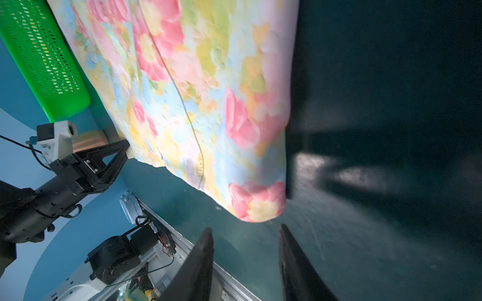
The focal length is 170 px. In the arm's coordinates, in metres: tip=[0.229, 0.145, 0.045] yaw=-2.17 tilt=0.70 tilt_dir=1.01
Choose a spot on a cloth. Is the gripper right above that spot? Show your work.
Cloth: at (186, 65)
Going straight down, the gripper lands at: (269, 216)
Offset right in the image ~ -0.074 m
Offset up in the image ~ 0.080 m
Image right, in the arm's axes = (cos(yaw), sin(yaw)) = (cos(-2.17), sin(-2.17)) = (-0.564, -0.826)
Image up, in the arm's axes = (-sin(yaw), cos(yaw)) = (0.826, -0.564)
Move = offset right * image right + offset up * image up = -0.074 * (-0.564, -0.826) + 0.080 * (0.826, -0.564) = (0.108, 0.016) m
Target = tip + move = (0.229, 0.145) + (0.108, 0.016) = (0.337, 0.161) m
Length of the move = sqrt(0.108**2 + 0.016**2) = 0.109 m
Lined up (within 0.02 m)? 0.109 >= 0.02, so no
